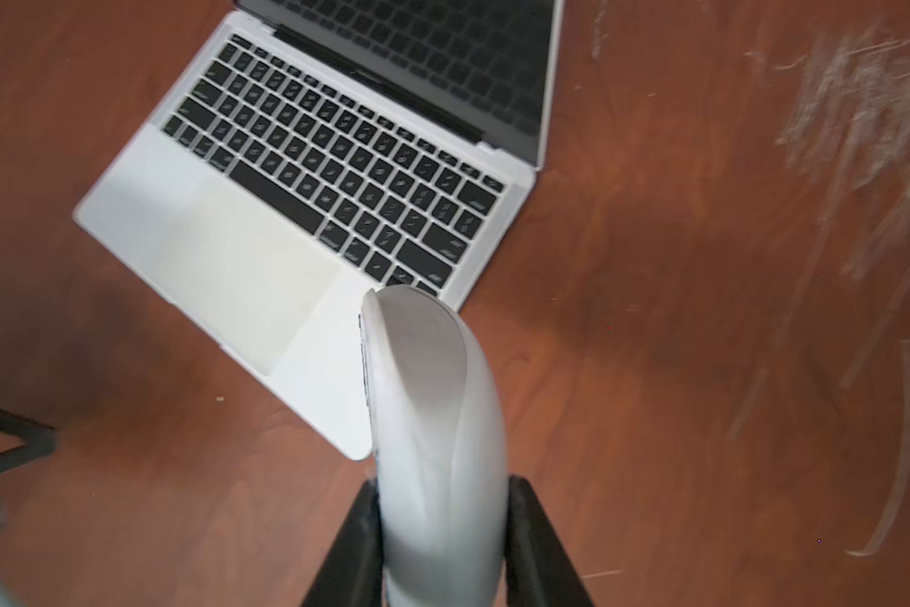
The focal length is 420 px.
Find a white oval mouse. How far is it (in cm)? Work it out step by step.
Location: (417, 424)
Edges: (377, 471), (506, 459)
Size in the image = √((506 − 377)² + (471 − 459)²) = 130 px
True size ≈ 2.5 cm
Distance = focal length × true size / size in the image = 420 × 2.5 / 130 = 8.1 cm
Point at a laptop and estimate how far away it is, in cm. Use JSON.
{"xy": [329, 166], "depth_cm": 32.6}
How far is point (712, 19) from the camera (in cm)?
31.5
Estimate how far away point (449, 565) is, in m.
0.075
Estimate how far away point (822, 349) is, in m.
0.250
